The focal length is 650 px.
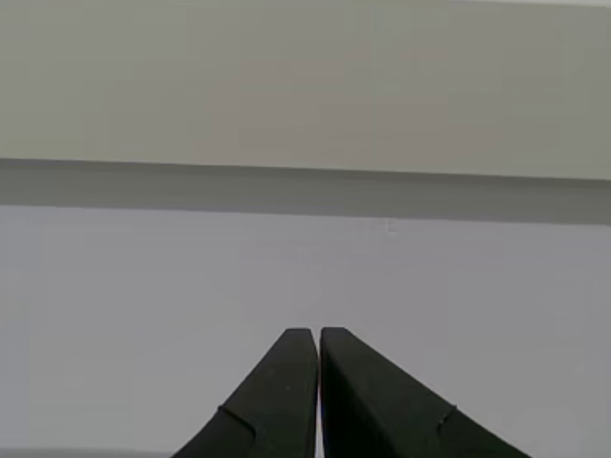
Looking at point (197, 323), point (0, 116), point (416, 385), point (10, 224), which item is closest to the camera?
point (416, 385)

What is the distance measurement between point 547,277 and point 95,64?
0.409 metres

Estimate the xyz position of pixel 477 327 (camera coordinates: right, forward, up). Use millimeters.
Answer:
(152, 583, -88)

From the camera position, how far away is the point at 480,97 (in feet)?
1.433

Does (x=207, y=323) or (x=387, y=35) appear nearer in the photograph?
(x=387, y=35)

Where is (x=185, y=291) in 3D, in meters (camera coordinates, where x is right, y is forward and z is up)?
(-0.103, 0.547, -0.054)

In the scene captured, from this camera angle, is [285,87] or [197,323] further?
[197,323]

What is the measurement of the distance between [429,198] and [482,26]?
0.513 ft

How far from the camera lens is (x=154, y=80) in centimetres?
41.1

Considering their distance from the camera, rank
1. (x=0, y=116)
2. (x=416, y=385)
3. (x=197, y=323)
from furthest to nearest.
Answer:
1. (x=197, y=323)
2. (x=0, y=116)
3. (x=416, y=385)

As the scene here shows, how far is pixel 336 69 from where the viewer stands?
0.421 meters

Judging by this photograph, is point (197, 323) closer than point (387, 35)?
No

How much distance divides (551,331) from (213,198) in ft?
1.060

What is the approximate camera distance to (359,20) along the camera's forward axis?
16.19 inches

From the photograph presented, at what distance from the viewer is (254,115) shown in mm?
425

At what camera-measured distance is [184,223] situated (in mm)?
526

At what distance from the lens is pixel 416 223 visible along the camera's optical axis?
1.789 ft

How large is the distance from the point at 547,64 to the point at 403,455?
0.420 m

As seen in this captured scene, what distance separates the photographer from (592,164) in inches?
18.15

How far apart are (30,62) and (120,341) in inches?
10.15

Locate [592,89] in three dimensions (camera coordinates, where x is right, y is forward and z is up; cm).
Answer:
(18.9, 44.4, 9.2)

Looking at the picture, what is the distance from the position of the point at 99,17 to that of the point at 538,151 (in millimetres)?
303

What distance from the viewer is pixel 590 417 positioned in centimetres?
62.6
